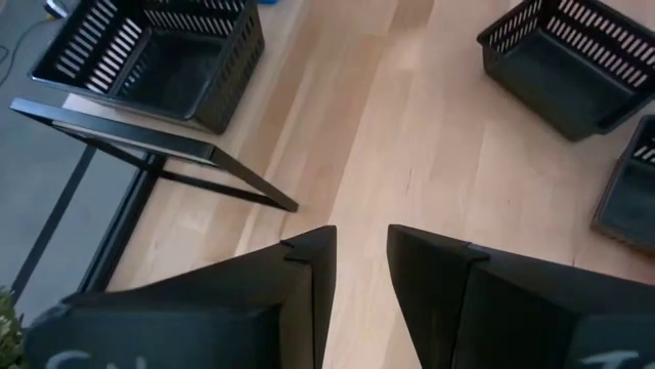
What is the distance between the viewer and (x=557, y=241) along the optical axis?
33.2 centimetres

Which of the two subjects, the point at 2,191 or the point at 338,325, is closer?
the point at 338,325

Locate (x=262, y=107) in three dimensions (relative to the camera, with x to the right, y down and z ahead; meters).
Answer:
(-0.057, -0.067, 0.274)

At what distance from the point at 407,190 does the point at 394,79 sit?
0.17 metres

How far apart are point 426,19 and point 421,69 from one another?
3.73 inches

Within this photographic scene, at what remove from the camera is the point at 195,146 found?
0.22 meters

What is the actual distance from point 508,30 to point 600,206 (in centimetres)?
22.7

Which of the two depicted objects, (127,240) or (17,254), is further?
(17,254)

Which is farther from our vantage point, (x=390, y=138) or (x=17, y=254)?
(x=17, y=254)

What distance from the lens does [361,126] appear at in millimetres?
426

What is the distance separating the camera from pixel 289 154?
42.8 centimetres

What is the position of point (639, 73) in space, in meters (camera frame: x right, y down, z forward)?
(0.343, -0.128, 0.365)

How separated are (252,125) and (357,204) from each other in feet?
0.54

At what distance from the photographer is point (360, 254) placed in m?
0.36

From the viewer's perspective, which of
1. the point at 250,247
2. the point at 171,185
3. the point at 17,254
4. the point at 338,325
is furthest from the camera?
the point at 17,254

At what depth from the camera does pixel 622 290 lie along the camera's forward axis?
0.153 ft

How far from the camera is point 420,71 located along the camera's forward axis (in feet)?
1.47

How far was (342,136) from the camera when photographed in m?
0.42

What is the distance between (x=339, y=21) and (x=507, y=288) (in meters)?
0.54

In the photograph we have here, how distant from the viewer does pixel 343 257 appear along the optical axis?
0.36m

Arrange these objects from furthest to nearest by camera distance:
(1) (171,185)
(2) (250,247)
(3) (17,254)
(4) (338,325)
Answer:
(3) (17,254)
(1) (171,185)
(2) (250,247)
(4) (338,325)

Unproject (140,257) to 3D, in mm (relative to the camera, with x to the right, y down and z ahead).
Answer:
(-235, 86, 406)

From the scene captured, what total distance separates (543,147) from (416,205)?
16.2cm
